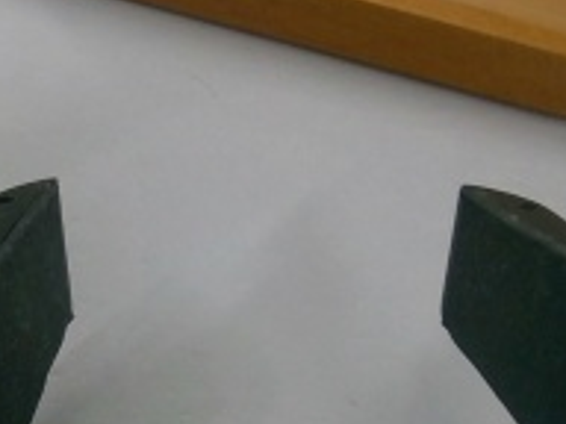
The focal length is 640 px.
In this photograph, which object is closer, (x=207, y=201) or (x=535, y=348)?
(x=535, y=348)

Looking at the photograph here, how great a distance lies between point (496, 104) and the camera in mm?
187

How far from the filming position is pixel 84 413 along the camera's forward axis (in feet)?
0.372

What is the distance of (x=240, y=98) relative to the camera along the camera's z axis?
0.167m

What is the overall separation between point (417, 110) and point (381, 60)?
0.054 feet

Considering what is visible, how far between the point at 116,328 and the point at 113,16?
0.093 m

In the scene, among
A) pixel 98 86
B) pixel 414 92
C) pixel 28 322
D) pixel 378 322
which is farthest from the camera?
pixel 414 92

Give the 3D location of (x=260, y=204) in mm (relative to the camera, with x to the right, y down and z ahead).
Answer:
(-6, -2, 150)

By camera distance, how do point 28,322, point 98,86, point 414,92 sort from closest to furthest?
point 28,322, point 98,86, point 414,92

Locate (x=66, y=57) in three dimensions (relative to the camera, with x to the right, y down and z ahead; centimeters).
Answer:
(-5.6, -4.0, 16.2)

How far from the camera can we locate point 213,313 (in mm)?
131

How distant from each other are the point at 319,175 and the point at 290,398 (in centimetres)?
5.7

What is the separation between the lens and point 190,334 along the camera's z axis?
0.418 feet

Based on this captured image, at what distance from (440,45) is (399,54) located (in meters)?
0.011

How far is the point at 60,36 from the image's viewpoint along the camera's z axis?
0.166 meters

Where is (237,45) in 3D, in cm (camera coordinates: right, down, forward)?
(-1.3, -4.6, 17.8)

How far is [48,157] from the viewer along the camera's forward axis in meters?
0.144

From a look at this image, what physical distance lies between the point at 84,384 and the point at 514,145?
0.127 meters

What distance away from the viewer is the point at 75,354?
0.119m

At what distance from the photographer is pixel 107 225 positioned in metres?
0.137

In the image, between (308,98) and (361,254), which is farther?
(308,98)

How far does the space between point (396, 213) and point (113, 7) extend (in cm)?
9.6
